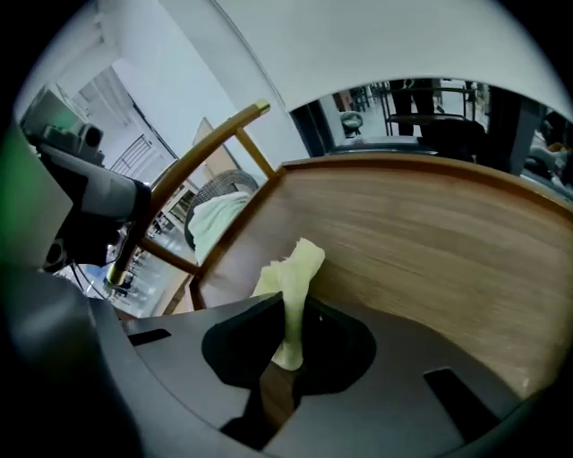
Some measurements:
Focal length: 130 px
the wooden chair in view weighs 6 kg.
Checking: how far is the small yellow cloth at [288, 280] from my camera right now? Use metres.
0.109
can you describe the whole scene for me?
a dark gripper is pinching a piece of soft material over a brown wood-grain surface with a raised edge. a curved wooden frame like a chair back stands to the left, with part of a robot arm near it. behind that is a bright indoor room with white walls, and some people's legs can be seen at the top right.
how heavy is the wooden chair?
6 kg
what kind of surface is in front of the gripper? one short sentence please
it's a brown wooden surface with a raised edge, like a tabletop.
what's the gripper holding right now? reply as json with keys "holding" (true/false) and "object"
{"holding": true, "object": "pale yellow cloth"}
